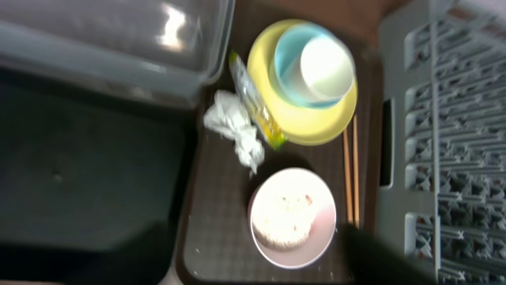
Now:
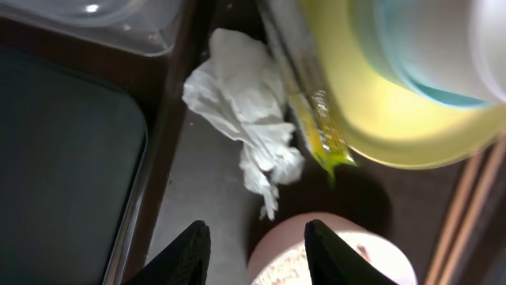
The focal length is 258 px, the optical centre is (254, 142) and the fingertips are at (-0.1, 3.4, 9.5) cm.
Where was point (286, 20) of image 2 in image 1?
[246, 84]
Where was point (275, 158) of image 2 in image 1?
[251, 145]
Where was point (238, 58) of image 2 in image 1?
[228, 101]
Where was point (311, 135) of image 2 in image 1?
[265, 129]
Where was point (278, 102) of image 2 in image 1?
[248, 118]
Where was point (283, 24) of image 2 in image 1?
[245, 85]
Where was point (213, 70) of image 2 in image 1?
[216, 108]
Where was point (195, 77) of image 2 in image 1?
[208, 113]
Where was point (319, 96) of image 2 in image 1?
[264, 110]
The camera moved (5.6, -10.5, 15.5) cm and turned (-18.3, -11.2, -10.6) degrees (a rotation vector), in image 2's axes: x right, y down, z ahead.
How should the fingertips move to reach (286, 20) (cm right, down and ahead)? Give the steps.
Same point in image 1: (246, 84)
Lens distortion: small
Corrected for the turn = (246, 84) rotated by (18.3, 11.2, 10.6) degrees = (321, -10)
Disparity in x = 321 − 286 = 35 px
Pixels from centre = 321 − 254 = 67 px
Depth = (focal length × move right − pixels from centre × move ahead) ÷ disparity = (258 × 5.6 − 67 × 15.5) ÷ 35 = (1444.8 − 1038.5) ÷ 35 = 406.3 ÷ 35 = 11.6 cm
Right of the camera = (x − centre x) × depth ÷ focal length = (286 − 254) × 11.6 ÷ 258 = 1.4 cm
Down from the camera = (y − centre y) × depth ÷ focal length = (20 − 142) × 11.6 ÷ 258 = -5.5 cm
Offset = (right, down, depth) − fingertips = (1.4, -5.5, 11.6) − (-0.1, 3.4, 9.5) = (1.5, -8.9, 2.1) cm
Would closing now pinch that exact spot? no
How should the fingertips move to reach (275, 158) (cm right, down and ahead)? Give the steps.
Same point in image 1: (251, 145)
Lens distortion: small
Corrected for the turn = (251, 145) rotated by (18.3, 11.2, 10.6) degrees = (311, 64)
Disparity in y = 64 − 158 = -94 px
Pixels from centre = 64 − 142 = -78 px
Depth = (focal length × move down − pixels from centre × move ahead) ÷ disparity = (258 × (-10.5) − (-78) × 15.5) ÷ (-94) = (-2709 − (-1209)) ÷ (-94) = -1500 ÷ (-94) = 16.0 cm
Right of the camera = (x − centre x) × depth ÷ focal length = (275 − 254) × 16.0 ÷ 258 = 1.3 cm
Down from the camera = (y − centre y) × depth ÷ focal length = (158 − 142) × 16.0 ÷ 258 = 1.0 cm
Offset = (right, down, depth) − fingertips = (1.3, 1.0, 16.0) − (-0.1, 3.4, 9.5) = (1.4, -2.4, 6.5) cm
Would closing now pinch that exact spot? no
